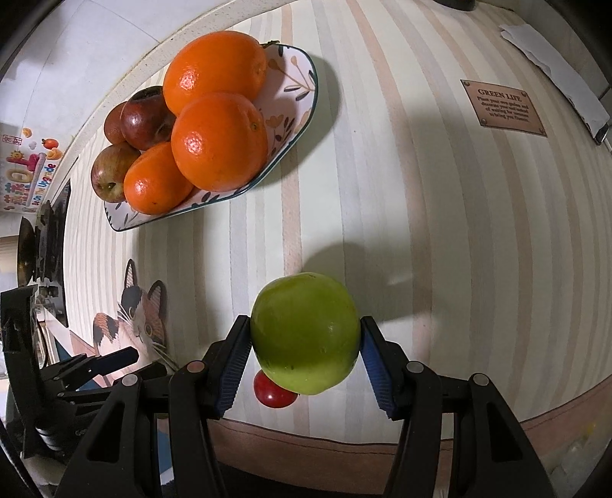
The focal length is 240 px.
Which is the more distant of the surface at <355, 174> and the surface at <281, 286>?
The surface at <355, 174>.
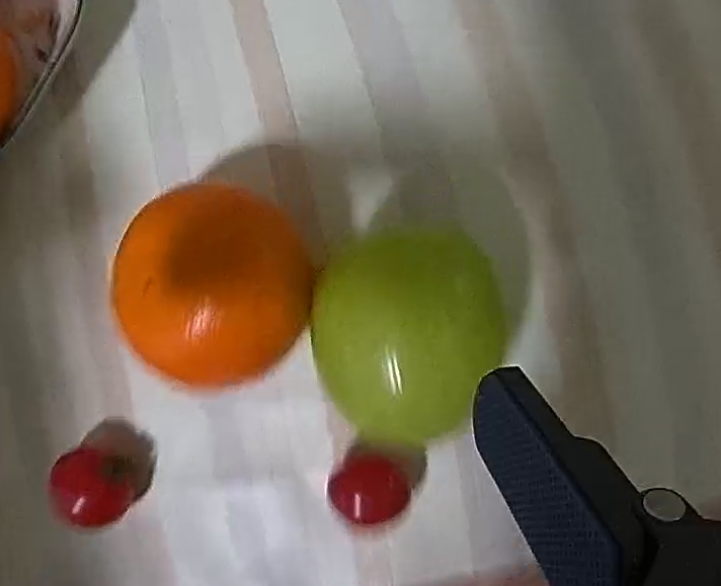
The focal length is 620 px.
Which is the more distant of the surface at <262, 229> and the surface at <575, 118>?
The surface at <575, 118>.
